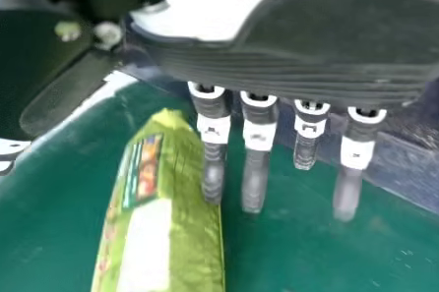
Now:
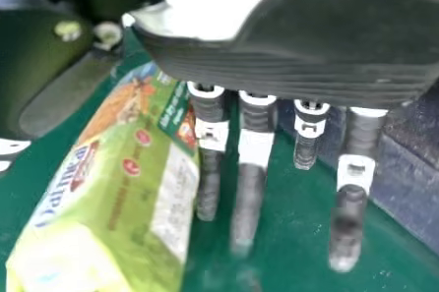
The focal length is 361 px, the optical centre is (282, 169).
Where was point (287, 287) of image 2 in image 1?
[319, 289]
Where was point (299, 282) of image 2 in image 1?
[329, 282]
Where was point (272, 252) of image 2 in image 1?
[300, 261]
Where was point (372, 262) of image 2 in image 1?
[393, 245]
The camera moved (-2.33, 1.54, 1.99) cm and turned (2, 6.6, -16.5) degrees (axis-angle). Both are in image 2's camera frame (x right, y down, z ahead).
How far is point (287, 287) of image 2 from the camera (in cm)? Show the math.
In image 1: (319, 289)
Lens distortion: too large to triangulate
Depth ≈ 16.0 cm
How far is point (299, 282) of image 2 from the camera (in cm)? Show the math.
In image 1: (329, 282)
Lens distortion: too large to triangulate
Depth ≈ 16.4 cm
